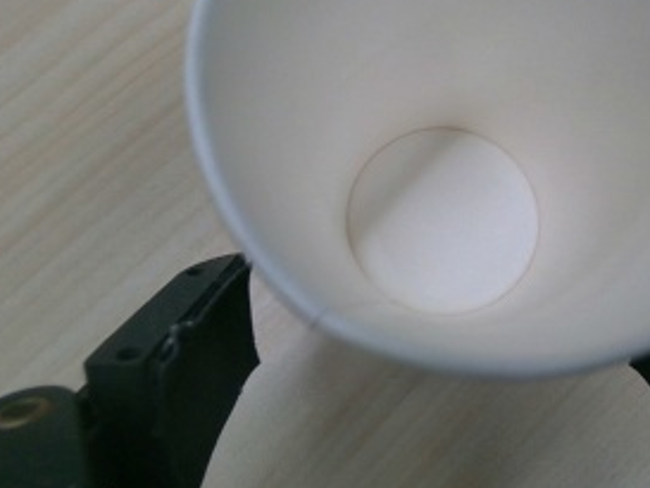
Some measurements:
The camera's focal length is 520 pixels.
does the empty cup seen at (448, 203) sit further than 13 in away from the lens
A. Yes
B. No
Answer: B
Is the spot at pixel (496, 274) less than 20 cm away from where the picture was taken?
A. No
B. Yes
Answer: B
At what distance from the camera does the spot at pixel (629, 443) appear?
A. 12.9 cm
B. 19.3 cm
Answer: A
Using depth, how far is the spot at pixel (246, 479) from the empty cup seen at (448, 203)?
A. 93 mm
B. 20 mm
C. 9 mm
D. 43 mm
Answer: A
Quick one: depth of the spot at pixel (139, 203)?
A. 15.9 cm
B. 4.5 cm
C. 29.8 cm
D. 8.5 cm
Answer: A
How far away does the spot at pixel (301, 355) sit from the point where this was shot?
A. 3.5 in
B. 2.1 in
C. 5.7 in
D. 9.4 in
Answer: C
